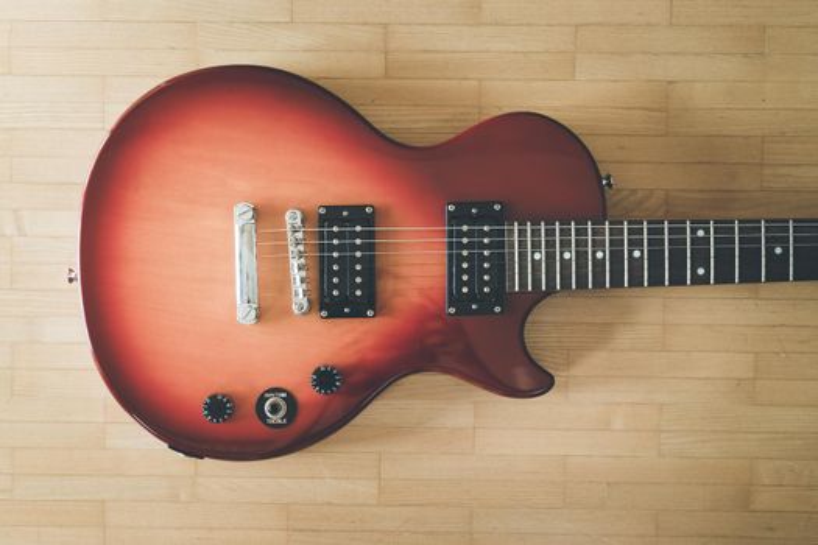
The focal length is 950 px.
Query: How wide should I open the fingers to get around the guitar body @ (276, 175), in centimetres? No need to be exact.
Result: 30 cm
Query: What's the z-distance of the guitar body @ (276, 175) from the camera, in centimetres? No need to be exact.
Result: 78 cm
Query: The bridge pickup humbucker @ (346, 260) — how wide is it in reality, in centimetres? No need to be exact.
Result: 4 cm
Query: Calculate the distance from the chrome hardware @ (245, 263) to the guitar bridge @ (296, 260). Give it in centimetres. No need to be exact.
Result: 4 cm
